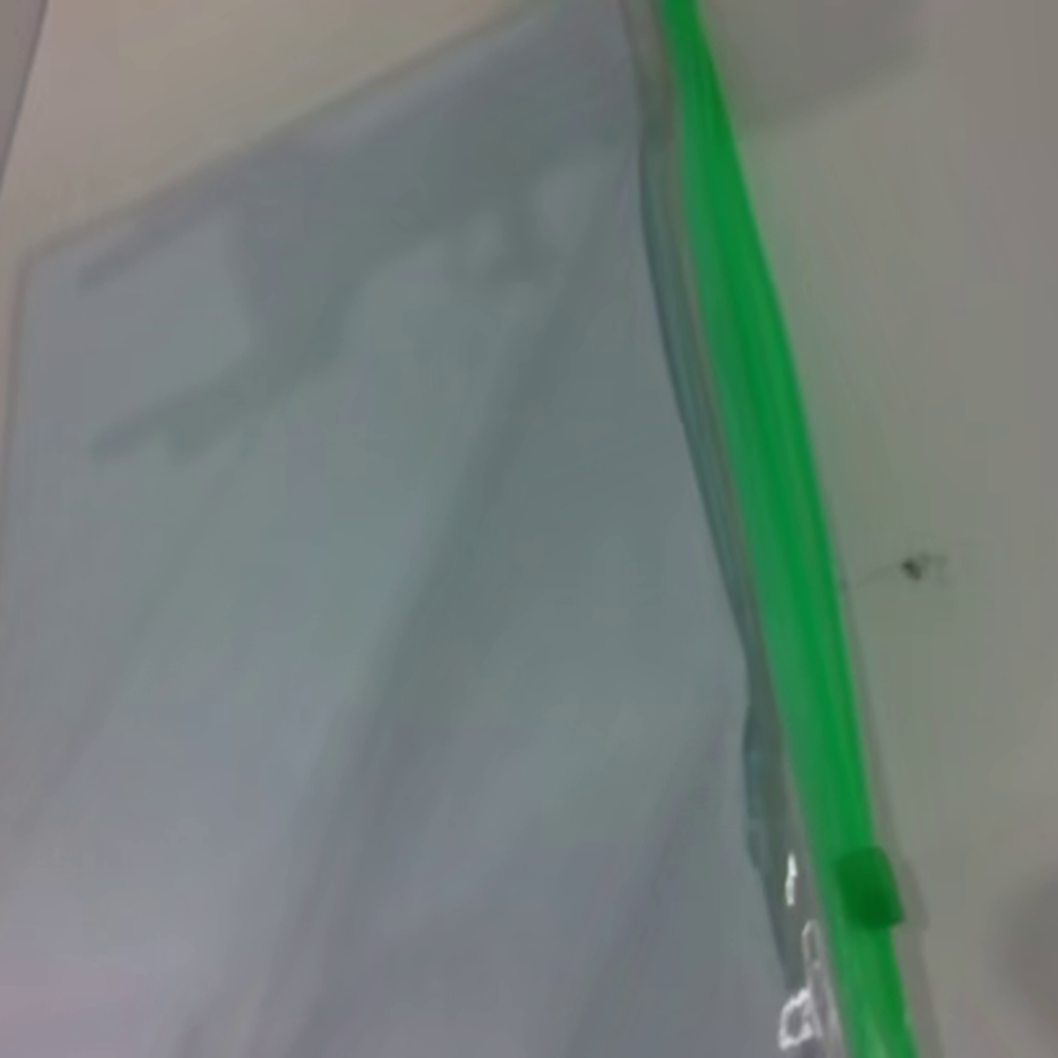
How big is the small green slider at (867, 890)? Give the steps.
Actual size ≈ 1.3 cm
Endpoints: (858, 849), (876, 926)
Size in pixels = √((876 − 858)² + (926 − 849)²) = 79 px
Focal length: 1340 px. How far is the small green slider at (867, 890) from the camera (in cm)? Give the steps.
Depth = focal length × actual size ÷ size in pixels = 1340 × 1.3 ÷ 79 = 22.1 cm
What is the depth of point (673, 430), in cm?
29.3
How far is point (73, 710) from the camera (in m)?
0.35
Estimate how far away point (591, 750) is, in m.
0.27
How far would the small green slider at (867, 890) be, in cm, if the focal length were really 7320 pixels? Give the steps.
Depth = focal length × actual size ÷ size in pixels = 7320 × 1.3 ÷ 79 = 120.5 cm
